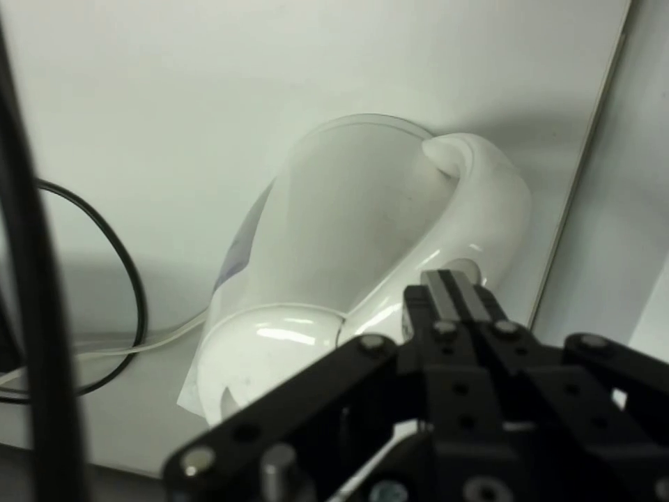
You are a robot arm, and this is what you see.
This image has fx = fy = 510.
- camera distance: the spot at pixel (125, 439) less than the spot at pixel (174, 273)? Yes or no?
= no
- What distance separates the spot at pixel (304, 165) from the camera? In centimeters, please. Number only.
= 28.7
- In the actual world, the spot at pixel (577, 318) is how far from the spot at pixel (125, 439)? In centimeters, please. Number only.
= 52.7
- Camera-wise, the spot at pixel (67, 228) or the spot at pixel (295, 396), which is closer?
= spot at pixel (295, 396)
- Checking: how far is the spot at pixel (557, 289) from my camera right now? In centimeters, please. Number only.
= 39.5
- Report the depth value at the spot at pixel (577, 318). In centimeters, please. Number only.
= 35.7
